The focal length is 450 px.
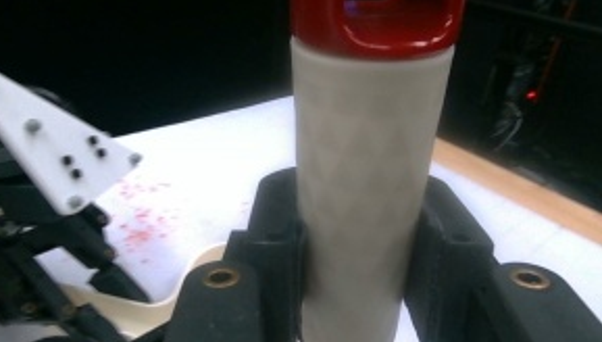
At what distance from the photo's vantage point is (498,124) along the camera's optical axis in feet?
6.147

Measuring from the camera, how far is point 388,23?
0.228 ft

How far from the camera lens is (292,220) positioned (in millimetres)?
84

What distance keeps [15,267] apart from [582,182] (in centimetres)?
199.7

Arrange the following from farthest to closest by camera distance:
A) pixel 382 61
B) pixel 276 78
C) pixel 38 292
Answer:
1. pixel 276 78
2. pixel 38 292
3. pixel 382 61

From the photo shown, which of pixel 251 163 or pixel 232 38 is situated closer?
pixel 251 163

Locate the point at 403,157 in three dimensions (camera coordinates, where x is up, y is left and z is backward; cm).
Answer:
(0.2, -1.7, -7.4)

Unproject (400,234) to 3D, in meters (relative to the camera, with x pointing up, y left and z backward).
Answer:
(-0.012, -0.018, -0.082)

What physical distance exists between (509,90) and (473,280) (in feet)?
6.481

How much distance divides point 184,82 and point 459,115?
0.935 meters

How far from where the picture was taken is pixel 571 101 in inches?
70.20

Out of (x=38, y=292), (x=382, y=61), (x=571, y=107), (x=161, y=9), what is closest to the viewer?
(x=382, y=61)

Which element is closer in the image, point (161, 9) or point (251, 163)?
point (251, 163)

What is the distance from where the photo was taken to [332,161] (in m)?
0.075

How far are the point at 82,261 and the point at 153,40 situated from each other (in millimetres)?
1005

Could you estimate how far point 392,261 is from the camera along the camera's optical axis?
85 mm

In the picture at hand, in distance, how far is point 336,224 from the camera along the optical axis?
8.0 cm

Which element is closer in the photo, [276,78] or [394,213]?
[394,213]

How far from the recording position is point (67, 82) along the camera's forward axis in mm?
1067

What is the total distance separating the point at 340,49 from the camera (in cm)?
6.5

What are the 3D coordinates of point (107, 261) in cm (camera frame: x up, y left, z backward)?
(-5.7, 12.1, -28.2)

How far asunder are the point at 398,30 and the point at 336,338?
62 millimetres

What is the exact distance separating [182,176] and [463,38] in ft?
4.118
